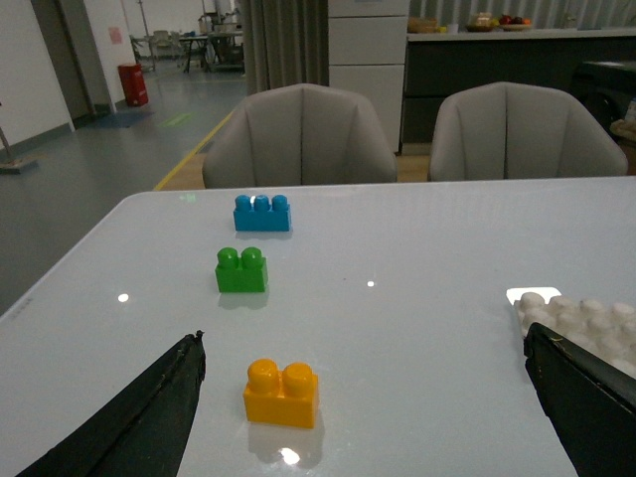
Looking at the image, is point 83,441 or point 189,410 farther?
point 189,410

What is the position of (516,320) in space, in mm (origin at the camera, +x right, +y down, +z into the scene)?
(243, 94, 484)

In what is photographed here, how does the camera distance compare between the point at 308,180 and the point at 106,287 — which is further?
the point at 308,180

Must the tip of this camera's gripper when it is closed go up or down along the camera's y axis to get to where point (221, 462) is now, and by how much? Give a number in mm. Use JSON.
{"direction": "down", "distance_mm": 166}

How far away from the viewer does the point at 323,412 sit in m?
0.378

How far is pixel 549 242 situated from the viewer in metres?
0.648

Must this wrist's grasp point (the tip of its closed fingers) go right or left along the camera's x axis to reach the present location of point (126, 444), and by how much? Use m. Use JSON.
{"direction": "left", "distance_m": 0.042}

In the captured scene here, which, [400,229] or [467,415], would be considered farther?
[400,229]

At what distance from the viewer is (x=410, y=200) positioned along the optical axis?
81.4 cm

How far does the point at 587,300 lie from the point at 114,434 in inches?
21.04

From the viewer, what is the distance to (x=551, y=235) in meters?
0.671

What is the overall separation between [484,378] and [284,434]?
0.212m

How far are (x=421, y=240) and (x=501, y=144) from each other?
0.551 metres

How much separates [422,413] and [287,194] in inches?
22.55

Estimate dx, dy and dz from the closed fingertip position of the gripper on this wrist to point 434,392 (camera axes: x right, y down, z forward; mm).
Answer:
(108, 127, 296)

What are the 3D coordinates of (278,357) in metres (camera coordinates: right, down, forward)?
(-0.044, 0.127, 0.444)

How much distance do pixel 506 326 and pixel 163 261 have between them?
1.647ft

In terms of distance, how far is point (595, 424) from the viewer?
7.7cm

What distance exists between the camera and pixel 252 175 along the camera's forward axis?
3.472 ft

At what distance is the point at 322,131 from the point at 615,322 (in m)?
0.774

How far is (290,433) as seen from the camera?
1.178 feet

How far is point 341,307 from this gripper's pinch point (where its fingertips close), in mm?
420

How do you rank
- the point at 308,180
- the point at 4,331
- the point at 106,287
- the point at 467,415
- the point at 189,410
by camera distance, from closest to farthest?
1. the point at 189,410
2. the point at 467,415
3. the point at 4,331
4. the point at 106,287
5. the point at 308,180

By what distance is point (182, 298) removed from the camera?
0.544 meters

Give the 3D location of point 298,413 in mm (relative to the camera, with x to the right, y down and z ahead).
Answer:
(-18, 152, 355)

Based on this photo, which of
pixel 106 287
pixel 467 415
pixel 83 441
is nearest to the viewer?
pixel 83 441

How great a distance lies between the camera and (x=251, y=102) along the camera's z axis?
40.69 inches
